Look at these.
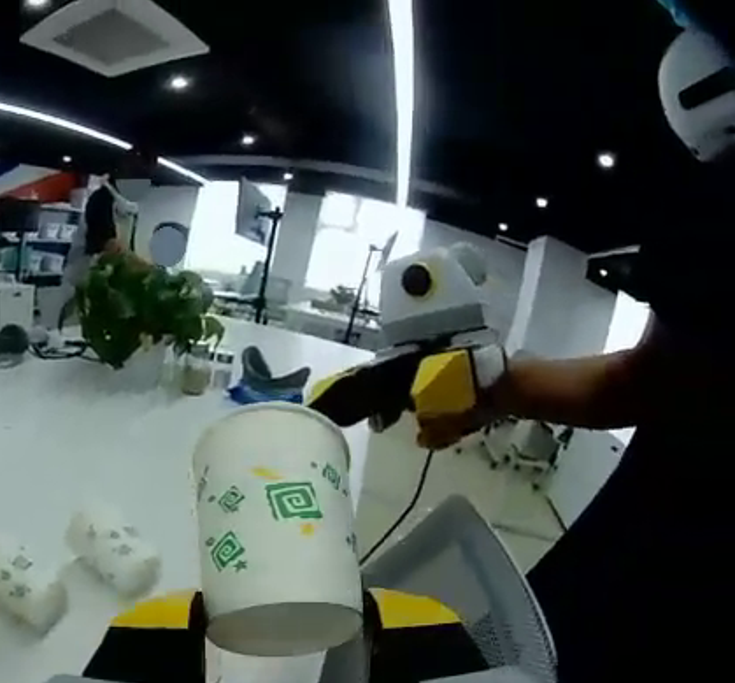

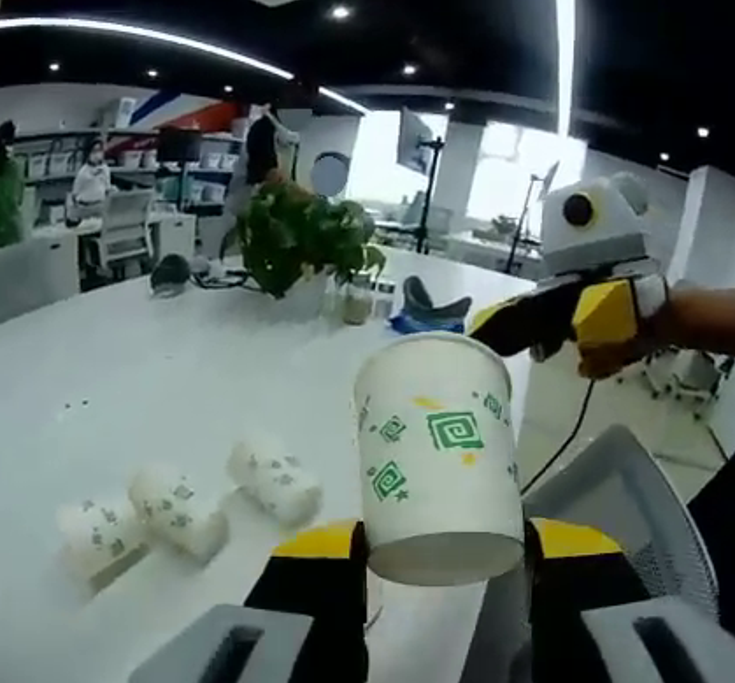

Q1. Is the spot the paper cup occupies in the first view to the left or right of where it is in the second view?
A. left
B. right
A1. A.

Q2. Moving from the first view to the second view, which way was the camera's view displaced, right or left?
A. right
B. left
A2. B.

